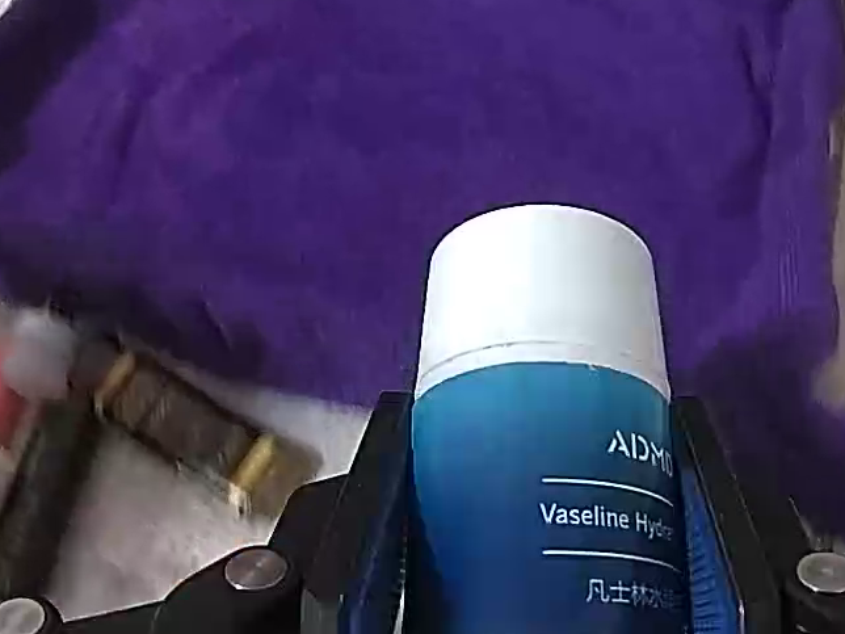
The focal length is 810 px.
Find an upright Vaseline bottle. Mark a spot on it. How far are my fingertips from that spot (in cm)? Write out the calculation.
Where the fingertips would meet: at (550, 435), depth: about 12.9 cm
Upright Vaseline bottle: at (543, 475), depth: about 9.0 cm
Forward = object depth - fingertip depth = 9.0 - 12.9 = -3.9 cm
Right of the fingertips: about -0.1 cm
Down from the fingertips: about -0.6 cm
Total distance = sqrt(forward^2 + right^2 + down^2) = sqrt((-3.9)^2 + (-0.1)^2 + (-0.6)^2) = 3.9 cm
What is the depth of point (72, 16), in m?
0.32
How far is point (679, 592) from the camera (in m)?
0.09
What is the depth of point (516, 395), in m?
0.10
